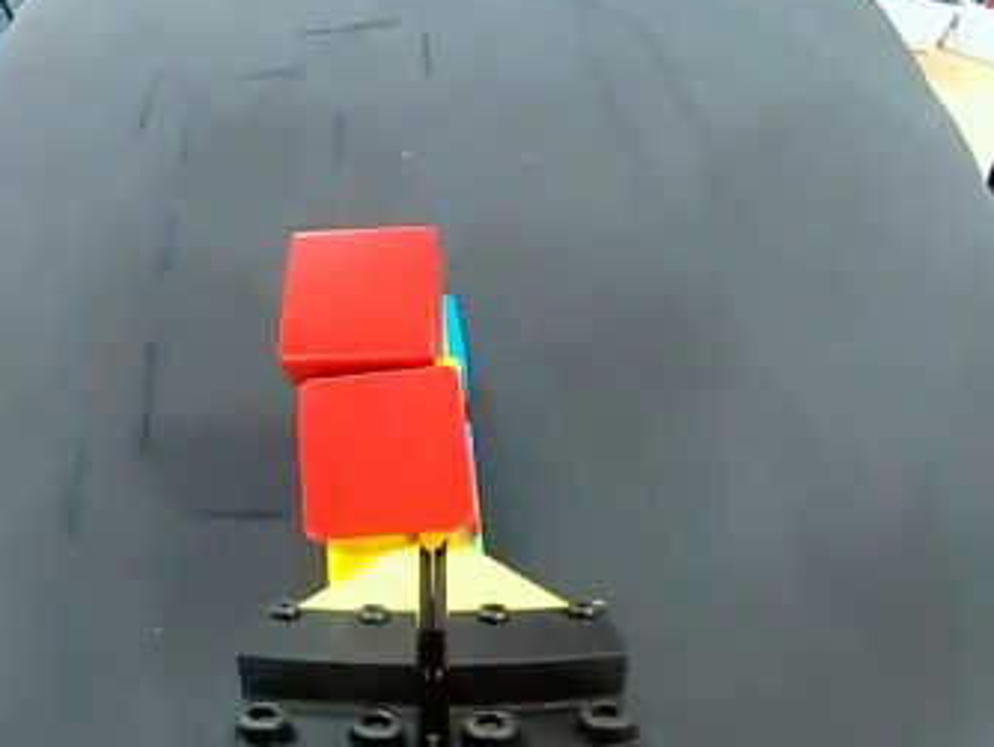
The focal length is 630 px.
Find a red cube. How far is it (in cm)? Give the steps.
Location: (358, 287)
Opposite edges: (284, 308), (442, 300)
Apparent span = √((442 - 284)² + (308 - 300)²) = 158 px
Real span ≈ 3.1 cm
Depth = focal length · real span / apparent span = 630 · 3.1 / 158 = 12.4 cm
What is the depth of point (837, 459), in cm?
21.0
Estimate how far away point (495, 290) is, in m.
0.256
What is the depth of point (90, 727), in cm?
18.0
